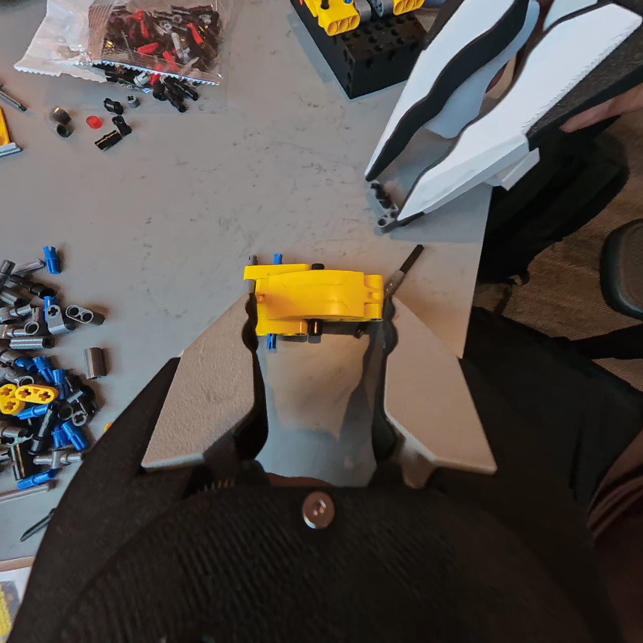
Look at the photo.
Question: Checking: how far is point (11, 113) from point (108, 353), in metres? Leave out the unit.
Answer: 0.184

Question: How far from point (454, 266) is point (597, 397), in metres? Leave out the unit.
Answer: 0.205

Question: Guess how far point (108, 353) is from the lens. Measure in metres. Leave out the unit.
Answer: 0.149

